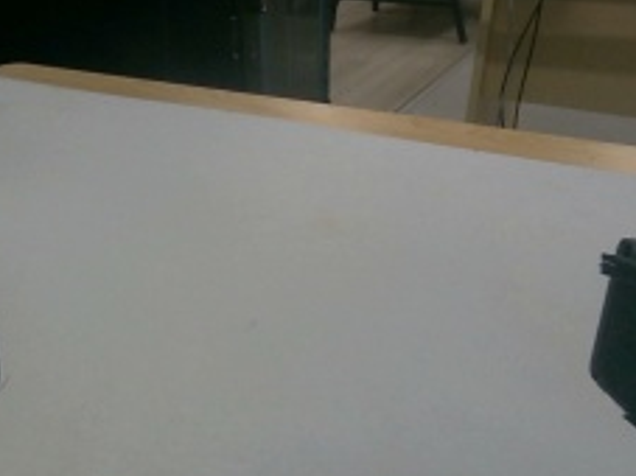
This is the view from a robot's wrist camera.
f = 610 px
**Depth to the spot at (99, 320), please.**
It's 0.28 metres away.

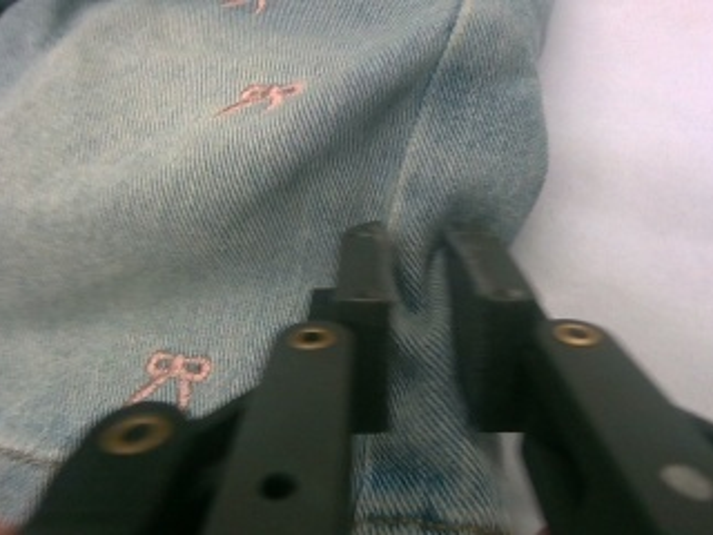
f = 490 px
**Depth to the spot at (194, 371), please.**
It's 0.10 metres away.

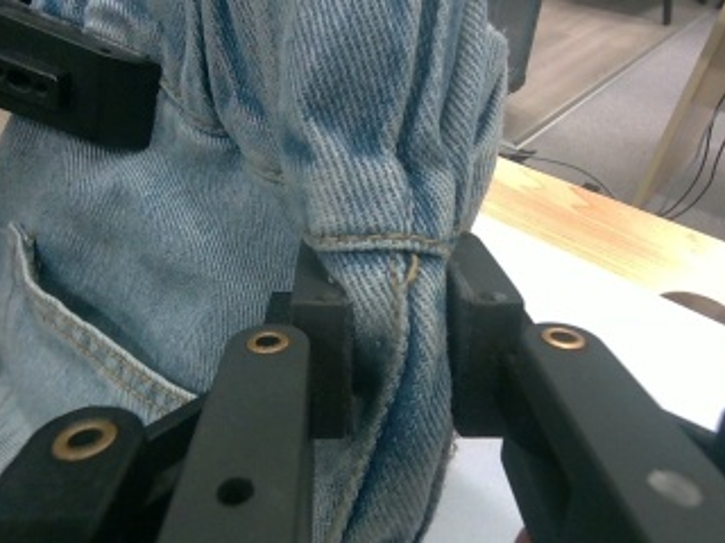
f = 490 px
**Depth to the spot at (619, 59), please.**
It's 2.36 metres away.

